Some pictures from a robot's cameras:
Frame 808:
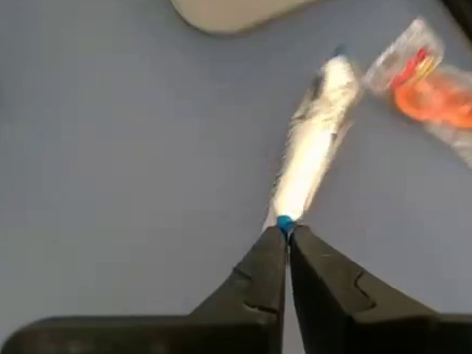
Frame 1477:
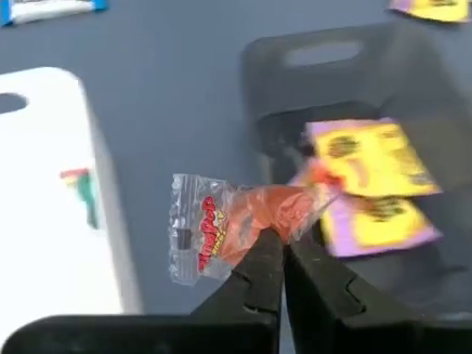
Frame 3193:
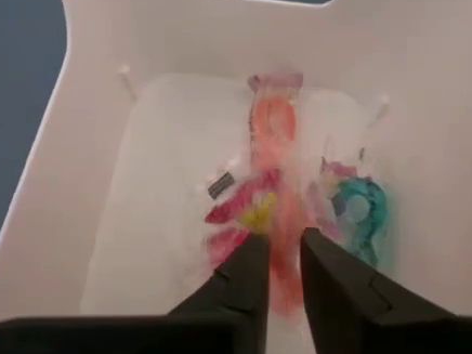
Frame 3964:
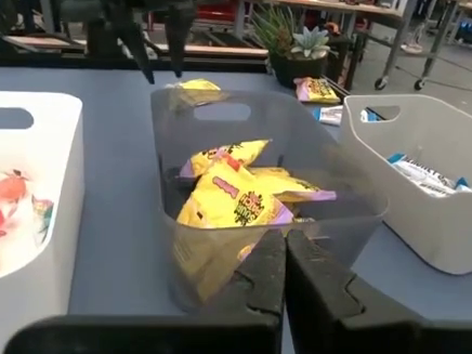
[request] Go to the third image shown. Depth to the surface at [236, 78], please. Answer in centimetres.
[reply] 17.2
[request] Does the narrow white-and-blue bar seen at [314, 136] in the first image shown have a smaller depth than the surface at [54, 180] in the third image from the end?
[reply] yes
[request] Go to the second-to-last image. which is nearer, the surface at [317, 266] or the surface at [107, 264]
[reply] surface at [317, 266]
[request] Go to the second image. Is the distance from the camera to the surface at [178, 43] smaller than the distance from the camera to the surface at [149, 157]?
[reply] no
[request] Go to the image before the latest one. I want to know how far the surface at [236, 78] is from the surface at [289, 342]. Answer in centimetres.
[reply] 12.0
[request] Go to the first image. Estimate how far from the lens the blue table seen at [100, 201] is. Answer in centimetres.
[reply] 14.4
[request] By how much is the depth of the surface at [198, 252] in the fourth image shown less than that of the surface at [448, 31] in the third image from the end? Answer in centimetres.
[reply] 16.0
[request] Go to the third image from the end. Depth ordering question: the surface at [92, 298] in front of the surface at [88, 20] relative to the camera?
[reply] yes
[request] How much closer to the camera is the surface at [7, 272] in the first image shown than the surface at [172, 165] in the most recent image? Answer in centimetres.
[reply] 21.4
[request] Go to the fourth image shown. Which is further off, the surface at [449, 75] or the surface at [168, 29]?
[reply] surface at [449, 75]
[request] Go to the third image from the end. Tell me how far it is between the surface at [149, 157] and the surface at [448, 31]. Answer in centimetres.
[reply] 31.5
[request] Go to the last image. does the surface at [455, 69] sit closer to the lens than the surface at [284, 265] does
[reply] no
